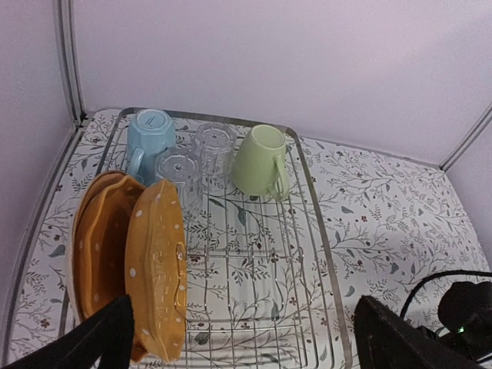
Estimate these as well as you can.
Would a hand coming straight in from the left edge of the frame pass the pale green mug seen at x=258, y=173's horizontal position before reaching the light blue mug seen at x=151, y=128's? no
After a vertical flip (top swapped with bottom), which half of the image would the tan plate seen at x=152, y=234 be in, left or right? left
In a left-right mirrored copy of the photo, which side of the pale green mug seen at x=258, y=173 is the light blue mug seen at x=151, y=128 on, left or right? right
